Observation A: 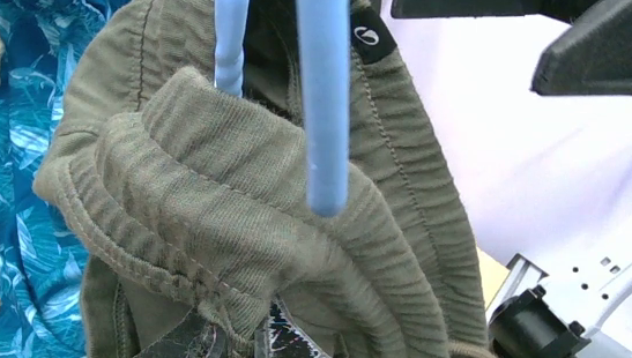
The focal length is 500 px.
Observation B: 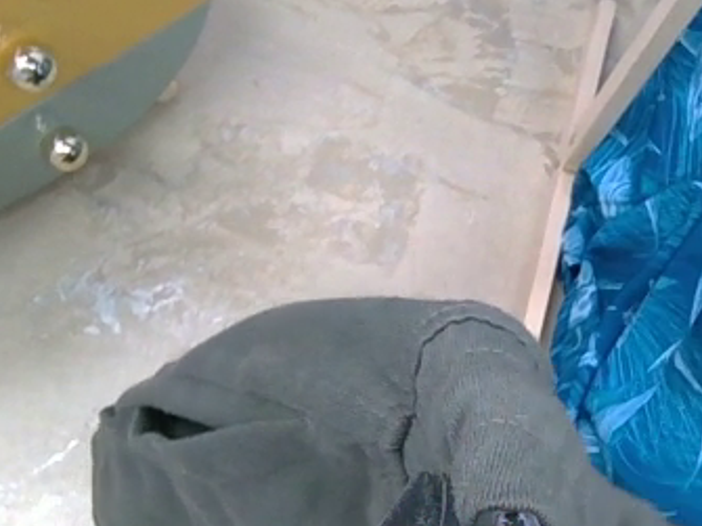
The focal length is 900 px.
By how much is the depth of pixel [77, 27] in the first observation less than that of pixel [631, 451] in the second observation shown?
8.0 centimetres

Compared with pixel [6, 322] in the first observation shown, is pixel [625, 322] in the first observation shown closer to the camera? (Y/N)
N

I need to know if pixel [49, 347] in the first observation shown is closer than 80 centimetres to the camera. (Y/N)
Y

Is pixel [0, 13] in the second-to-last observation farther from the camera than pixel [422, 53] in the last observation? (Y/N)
N

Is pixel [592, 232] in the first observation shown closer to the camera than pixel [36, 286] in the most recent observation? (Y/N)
N

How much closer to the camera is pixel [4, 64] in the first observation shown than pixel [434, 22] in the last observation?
21.3 centimetres

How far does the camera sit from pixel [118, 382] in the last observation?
about 53.0 centimetres

